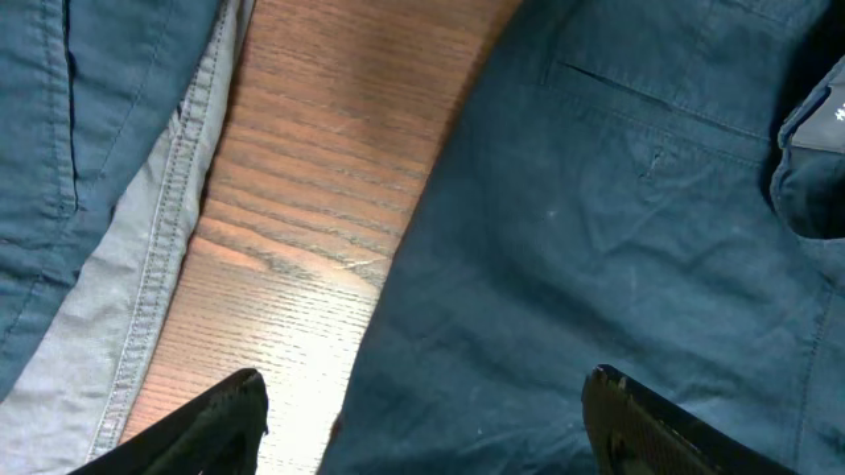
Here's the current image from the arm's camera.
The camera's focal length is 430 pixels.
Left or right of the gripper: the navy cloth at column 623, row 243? Right.
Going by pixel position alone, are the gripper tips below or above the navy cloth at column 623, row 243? Below.
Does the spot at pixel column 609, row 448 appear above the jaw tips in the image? No.
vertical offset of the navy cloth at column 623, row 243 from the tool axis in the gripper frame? 3.4 centimetres down.
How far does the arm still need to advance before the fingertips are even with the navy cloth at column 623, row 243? Roughly 14.0 centimetres.
